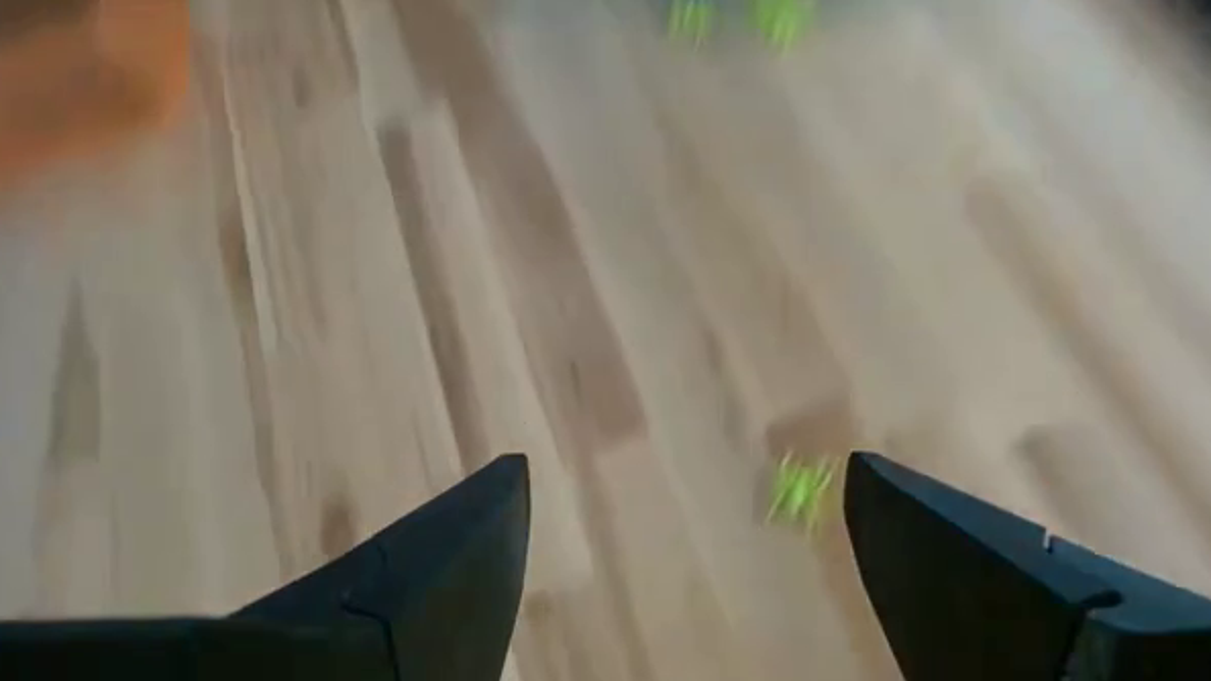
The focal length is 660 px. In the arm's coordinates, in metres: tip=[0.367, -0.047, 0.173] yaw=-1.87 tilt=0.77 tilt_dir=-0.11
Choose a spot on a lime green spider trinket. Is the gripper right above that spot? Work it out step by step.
Lime green spider trinket: at (800, 486)
Spot straight below the gripper: (738, 576)
Gap right in the picture ~ 0.027 m
Gap up in the picture ~ 0.035 m
Picture right, in the arm's axes = (cos(yaw), sin(yaw)) = (cos(-1.87), sin(-1.87)) = (-0.295, -0.956)
Picture up, in the arm's axes = (-sin(yaw), cos(yaw)) = (0.956, -0.295)
Move = gap right * picture right + gap up * picture up = 0.027 * (-0.295, -0.956) + 0.035 * (0.956, -0.295) = (0.025, -0.036) m
Goal = tip + move = (0.367, -0.047) + (0.025, -0.036) = (0.392, -0.083) m
Distance to move = sqrt(0.025**2 + (-0.036)**2) = 0.044 m
Lined up (within 0.02 m)? 0.044 >= 0.02, so no
